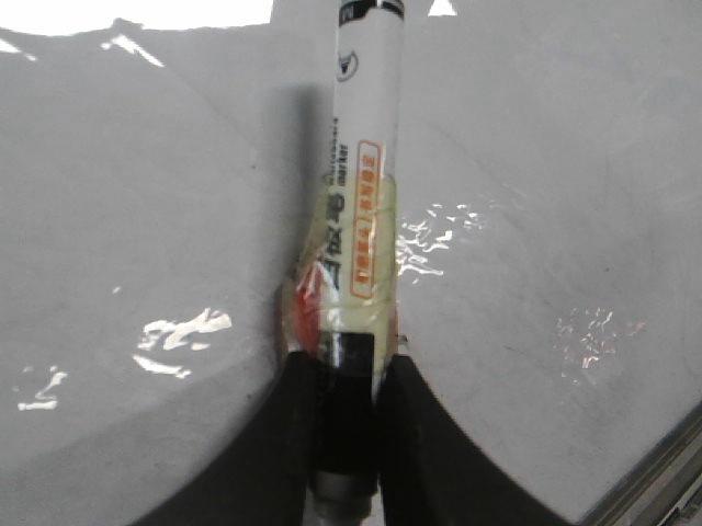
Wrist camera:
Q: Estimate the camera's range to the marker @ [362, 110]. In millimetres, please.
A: 108 mm
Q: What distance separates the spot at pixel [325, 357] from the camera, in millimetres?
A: 105 mm
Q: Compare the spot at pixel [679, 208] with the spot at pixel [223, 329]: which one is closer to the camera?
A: the spot at pixel [223, 329]
